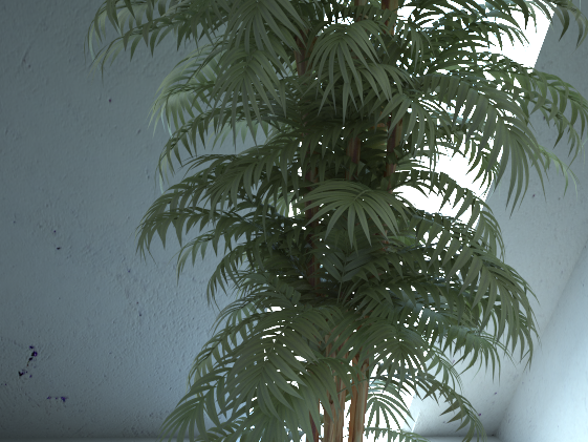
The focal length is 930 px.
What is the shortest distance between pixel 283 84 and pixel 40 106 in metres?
1.36

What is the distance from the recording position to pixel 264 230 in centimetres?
173

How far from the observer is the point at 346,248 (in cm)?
175

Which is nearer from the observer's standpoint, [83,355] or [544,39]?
[544,39]

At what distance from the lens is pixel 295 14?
1.56 metres

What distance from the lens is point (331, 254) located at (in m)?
1.78

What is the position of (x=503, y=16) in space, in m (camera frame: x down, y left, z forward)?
(-0.41, -0.42, 1.85)

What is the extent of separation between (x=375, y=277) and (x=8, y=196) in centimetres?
158

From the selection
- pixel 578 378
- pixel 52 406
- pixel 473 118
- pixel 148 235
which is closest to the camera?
pixel 473 118

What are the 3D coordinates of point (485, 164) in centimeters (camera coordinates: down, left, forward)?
(-13, -43, 208)

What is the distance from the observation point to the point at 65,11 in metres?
2.53

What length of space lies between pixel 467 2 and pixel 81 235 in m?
1.65

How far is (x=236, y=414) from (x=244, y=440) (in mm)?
408

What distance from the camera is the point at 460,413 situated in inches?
78.4

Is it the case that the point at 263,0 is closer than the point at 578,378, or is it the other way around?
the point at 263,0

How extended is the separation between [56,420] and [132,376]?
374 mm

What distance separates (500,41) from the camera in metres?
1.82

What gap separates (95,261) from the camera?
310 cm

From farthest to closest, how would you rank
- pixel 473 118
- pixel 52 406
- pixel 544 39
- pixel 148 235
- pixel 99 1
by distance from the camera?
pixel 52 406 → pixel 544 39 → pixel 99 1 → pixel 148 235 → pixel 473 118

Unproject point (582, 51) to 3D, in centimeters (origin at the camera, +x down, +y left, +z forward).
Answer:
(-51, -87, 277)

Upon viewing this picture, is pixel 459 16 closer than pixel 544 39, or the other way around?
pixel 459 16

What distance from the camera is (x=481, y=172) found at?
209 centimetres

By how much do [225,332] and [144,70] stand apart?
956mm
